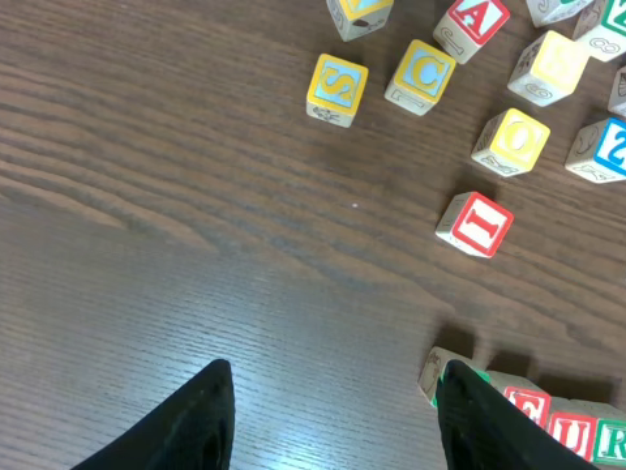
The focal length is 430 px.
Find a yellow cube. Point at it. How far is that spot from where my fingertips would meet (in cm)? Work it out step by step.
Where the fingertips would meet: pixel (328, 385), depth ≈ 9.5 cm
Yellow cube: pixel (339, 77), depth ≈ 24.5 cm
Forward = object depth − fingertip depth = 24.5 − 9.5 = 15.0 cm
Right of the fingertips ≈ 0.5 cm
Down from the fingertips ≈ -12.5 cm
Straight-line distance = √(forward² + right² + down²) = √(15.0² + 0.5² + (-12.5)²) = 19.5 cm
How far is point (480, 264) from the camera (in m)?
0.284
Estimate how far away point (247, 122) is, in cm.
27.1
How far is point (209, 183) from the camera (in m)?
0.270
